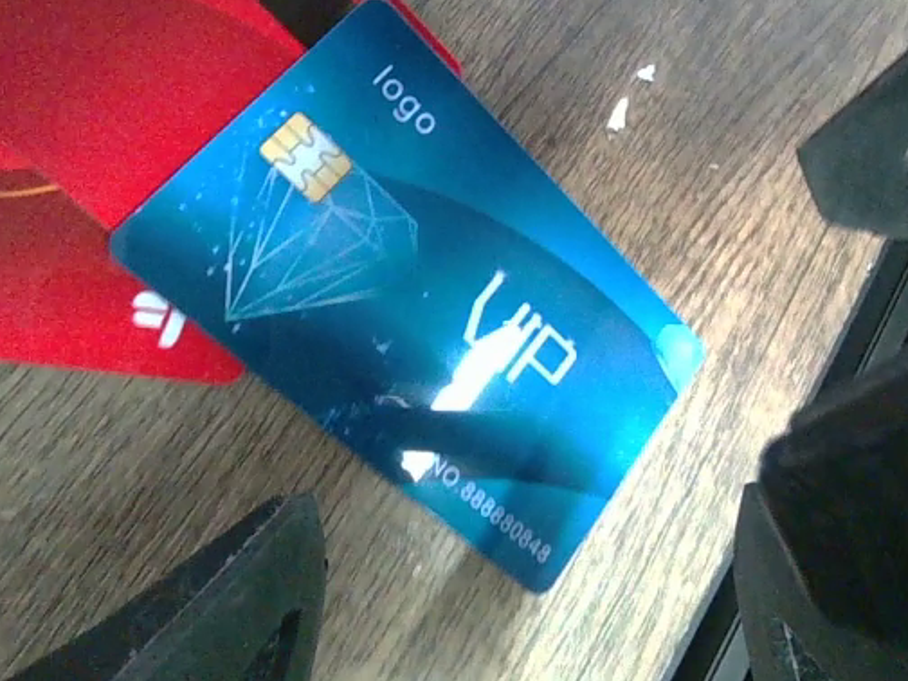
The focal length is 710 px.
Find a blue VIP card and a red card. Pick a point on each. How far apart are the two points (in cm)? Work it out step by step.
Blue VIP card: pixel (364, 238), depth ≈ 10.5 cm
Red card: pixel (36, 292), depth ≈ 8.8 cm
Difference in the image plane ≈ 3.8 cm
Depth difference = 10.5 - 8.8 = 1.7 cm
Total distance = √(difference in the image plane² + depth difference²) = √(3.8² + 1.7²) = 4.2 cm
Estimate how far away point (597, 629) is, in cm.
12.1
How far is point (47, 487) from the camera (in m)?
0.09
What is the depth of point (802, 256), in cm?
14.6
